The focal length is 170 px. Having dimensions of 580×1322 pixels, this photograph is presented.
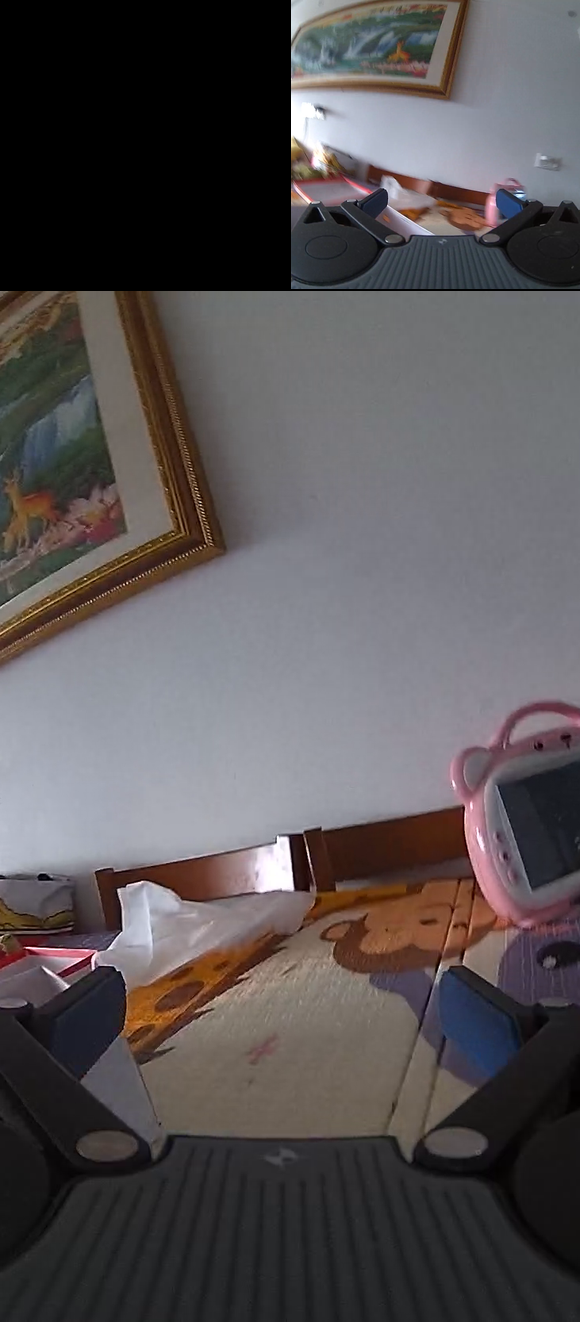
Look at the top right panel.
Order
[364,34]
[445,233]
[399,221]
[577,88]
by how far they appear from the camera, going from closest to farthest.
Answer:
1. [399,221]
2. [445,233]
3. [577,88]
4. [364,34]

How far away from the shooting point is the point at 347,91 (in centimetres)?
104.5

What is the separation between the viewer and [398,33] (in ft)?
3.314

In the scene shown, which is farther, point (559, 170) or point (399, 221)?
point (559, 170)

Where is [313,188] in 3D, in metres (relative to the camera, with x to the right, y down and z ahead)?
(-0.533, 0.182, 0.555)

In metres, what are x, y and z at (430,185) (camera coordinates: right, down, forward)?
(-0.029, 0.217, 0.871)

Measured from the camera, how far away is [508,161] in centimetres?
89.7

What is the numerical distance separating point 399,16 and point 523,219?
1469 millimetres

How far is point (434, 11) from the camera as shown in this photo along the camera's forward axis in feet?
3.235

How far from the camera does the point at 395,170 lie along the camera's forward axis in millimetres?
970

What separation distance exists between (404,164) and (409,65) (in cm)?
63.3

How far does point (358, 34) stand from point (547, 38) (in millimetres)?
1522

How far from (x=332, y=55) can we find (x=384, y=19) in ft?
1.725

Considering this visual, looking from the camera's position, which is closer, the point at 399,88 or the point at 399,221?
the point at 399,221

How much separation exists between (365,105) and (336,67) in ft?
1.609

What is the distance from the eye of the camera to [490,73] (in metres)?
0.929

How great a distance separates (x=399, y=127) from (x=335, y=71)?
764 millimetres

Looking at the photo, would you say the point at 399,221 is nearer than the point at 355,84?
Yes

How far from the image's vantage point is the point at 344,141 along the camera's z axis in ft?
3.360

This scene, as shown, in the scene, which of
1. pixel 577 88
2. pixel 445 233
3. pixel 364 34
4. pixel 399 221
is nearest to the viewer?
pixel 399 221

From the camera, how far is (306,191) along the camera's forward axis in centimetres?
49.9

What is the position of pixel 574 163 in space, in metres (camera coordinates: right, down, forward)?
(0.952, 0.123, 0.831)

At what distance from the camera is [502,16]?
919 millimetres
